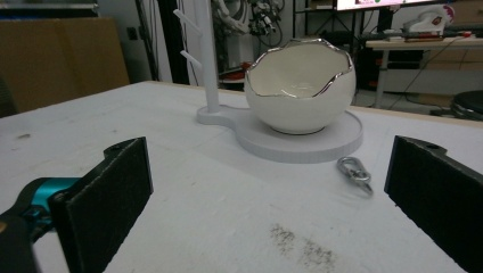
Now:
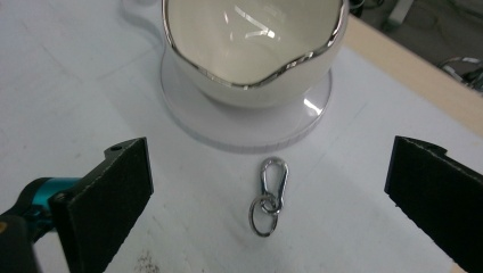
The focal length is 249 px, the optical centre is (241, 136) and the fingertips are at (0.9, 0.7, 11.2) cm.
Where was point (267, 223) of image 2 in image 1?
[362, 192]
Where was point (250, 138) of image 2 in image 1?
[319, 147]
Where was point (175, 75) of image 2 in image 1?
[249, 129]
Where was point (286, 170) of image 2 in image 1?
[358, 160]
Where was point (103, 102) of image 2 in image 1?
[201, 157]
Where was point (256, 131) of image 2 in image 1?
[323, 142]
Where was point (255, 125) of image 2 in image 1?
[320, 140]
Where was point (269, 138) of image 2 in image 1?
[334, 145]
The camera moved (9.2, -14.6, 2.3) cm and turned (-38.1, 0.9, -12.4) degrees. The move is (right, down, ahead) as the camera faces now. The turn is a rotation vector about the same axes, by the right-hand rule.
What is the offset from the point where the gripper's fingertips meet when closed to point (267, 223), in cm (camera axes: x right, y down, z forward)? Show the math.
Same point in image 1: (362, 192)
Lens distortion: small
Without the rotation = (362, 192) rotated by (38.1, -0.9, 12.4) degrees = (366, 46)
Parallax in y = 46 - 223 = -177 px
Pixels from centre = 46 - 136 = -90 px
Depth = (focal length * move down - pixels from centre * move ahead) / parallax = (249 * (-14.6) - (-90) * 2.3) / (-177) = (-3635.4 - (-207)) / (-177) = -3428.4 / (-177) = 19.4 cm
Right of the camera = (x - centre x) * depth / focal length = (267 - 241) * 19.4 / 249 = 2.0 cm
Down from the camera = (y - centre y) * depth / focal length = (223 - 136) * 19.4 / 249 = 6.8 cm
From the fingertips = (right, down, depth) - fingertips = (2.0, 6.8, 19.4) - (0.9, 0.7, 11.2) = (1.1, 6.1, 8.2) cm
Would the fingertips close on that exact spot? no
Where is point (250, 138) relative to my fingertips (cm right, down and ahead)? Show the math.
Same point in image 1: (319, 147)
Lens distortion: small
Without the rotation = (319, 147) rotated by (38.1, -0.9, 12.4) degrees = (345, -18)
Parallax in y = -18 - 138 = -156 px
Pixels from centre = -18 - 136 = -154 px
Depth = (focal length * move down - pixels from centre * move ahead) / parallax = (249 * (-14.6) - (-154) * 2.3) / (-156) = (-3635.4 - (-354.2)) / (-156) = -3281.2 / (-156) = 21.0 cm
Right of the camera = (x - centre x) * depth / focal length = (250 - 241) * 21.0 / 249 = 0.8 cm
Down from the camera = (y - centre y) * depth / focal length = (138 - 136) * 21.0 / 249 = 0.2 cm
From the fingertips = (right, down, depth) - fingertips = (0.8, 0.2, 21.0) - (0.9, 0.7, 11.2) = (-0.1, -0.5, 9.8) cm
Would the fingertips close on that exact spot? no
